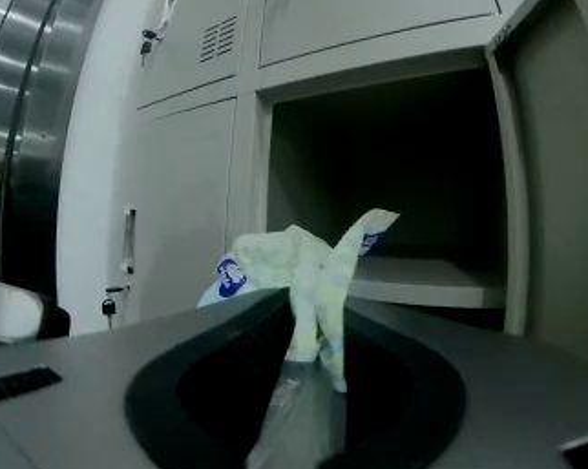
Judge whether point 88,187 lies more than 7 inches away from the camera.
Yes.

which of point 238,115 and point 88,316 does the camera see from farther away
Point 88,316.

Quick sanity check: point 318,199 more than 50 inches out from the camera?
No.

